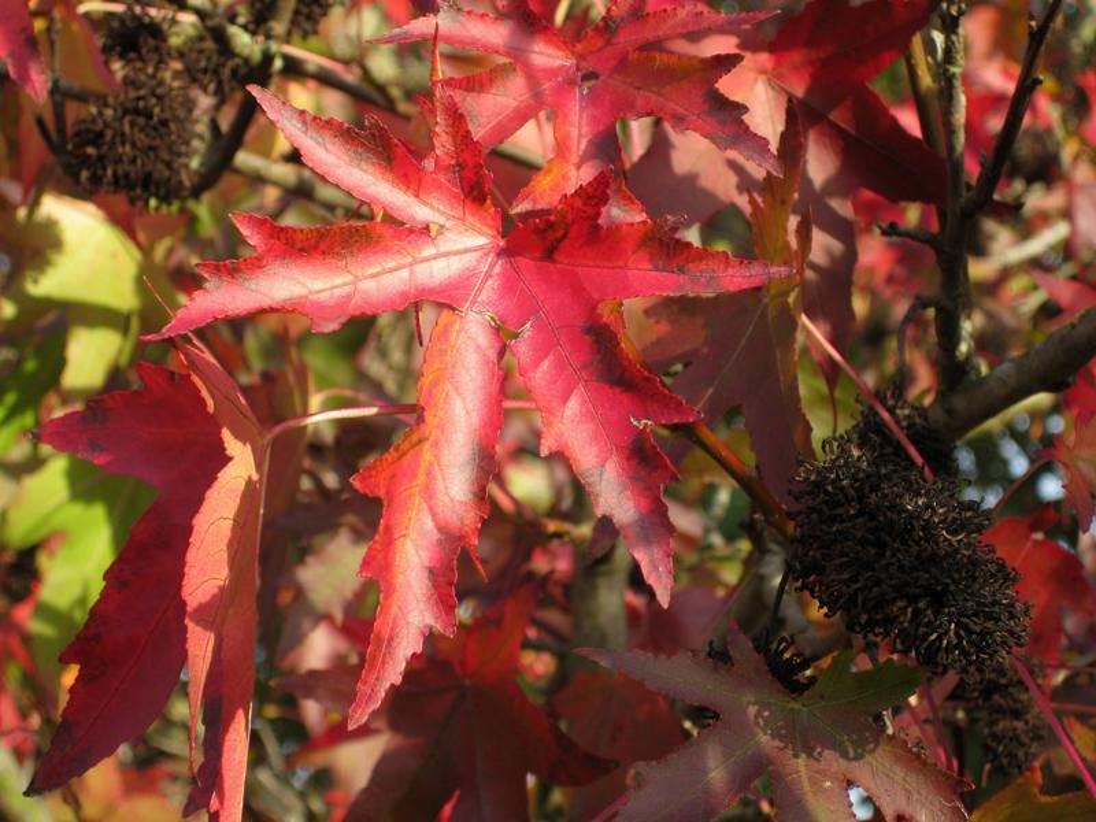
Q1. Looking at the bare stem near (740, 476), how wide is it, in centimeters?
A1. 0.3 cm

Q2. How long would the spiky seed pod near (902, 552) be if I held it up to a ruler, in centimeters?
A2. 3.6 cm

